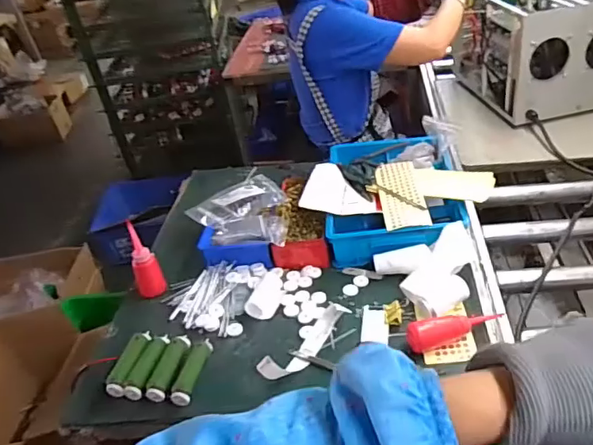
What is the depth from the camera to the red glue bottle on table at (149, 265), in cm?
97.4
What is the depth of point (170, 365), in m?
0.820
